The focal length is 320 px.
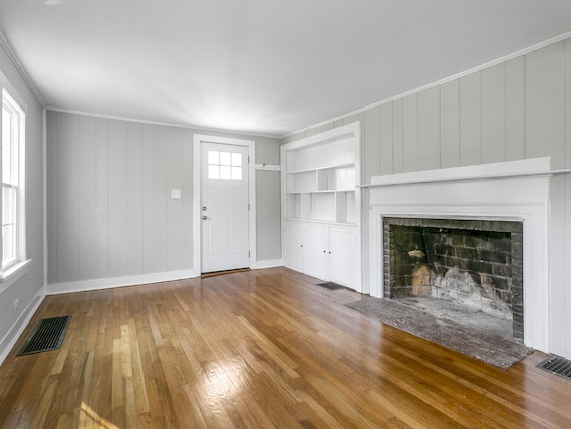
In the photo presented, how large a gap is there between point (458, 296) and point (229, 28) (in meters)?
3.54

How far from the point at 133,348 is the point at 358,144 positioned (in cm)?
332

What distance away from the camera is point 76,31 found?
2.32 metres

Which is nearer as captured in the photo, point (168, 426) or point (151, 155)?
point (168, 426)

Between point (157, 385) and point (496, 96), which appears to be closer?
point (157, 385)

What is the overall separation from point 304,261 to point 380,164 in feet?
7.00

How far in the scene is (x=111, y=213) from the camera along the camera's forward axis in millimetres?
4485

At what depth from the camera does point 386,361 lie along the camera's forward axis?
235 centimetres

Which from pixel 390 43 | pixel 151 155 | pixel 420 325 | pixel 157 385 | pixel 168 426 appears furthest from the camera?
pixel 151 155

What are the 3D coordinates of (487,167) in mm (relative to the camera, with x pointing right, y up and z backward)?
(1781, 416, -2802)

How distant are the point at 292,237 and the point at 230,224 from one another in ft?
3.59

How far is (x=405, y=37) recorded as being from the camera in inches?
94.2

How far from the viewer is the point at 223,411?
1788 mm

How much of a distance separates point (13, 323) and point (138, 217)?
82.7 inches

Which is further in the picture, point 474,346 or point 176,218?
point 176,218

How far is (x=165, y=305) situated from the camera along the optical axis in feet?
12.1

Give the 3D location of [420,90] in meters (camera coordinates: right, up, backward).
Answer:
(1.44, 1.31, -3.37)

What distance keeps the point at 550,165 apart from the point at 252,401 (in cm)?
272

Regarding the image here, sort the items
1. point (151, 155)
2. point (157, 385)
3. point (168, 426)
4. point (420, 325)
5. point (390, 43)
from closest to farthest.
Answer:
point (168, 426), point (157, 385), point (390, 43), point (420, 325), point (151, 155)

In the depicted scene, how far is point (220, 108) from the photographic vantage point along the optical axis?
4.06 m

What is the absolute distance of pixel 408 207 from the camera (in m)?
3.49

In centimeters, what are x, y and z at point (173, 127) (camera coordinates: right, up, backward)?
(-171, 133, -489)

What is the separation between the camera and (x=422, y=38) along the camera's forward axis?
7.89 ft
